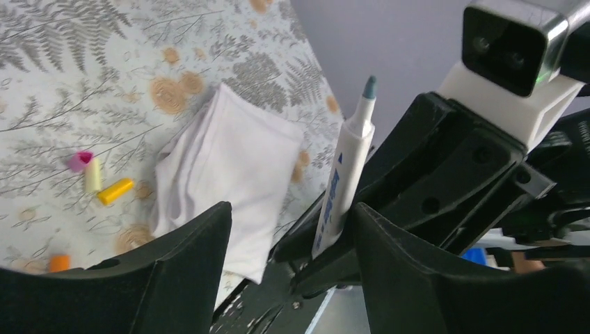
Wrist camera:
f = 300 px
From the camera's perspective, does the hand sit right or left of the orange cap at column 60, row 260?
right
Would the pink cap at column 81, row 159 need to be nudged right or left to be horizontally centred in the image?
right
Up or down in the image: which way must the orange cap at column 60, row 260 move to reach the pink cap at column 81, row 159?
up
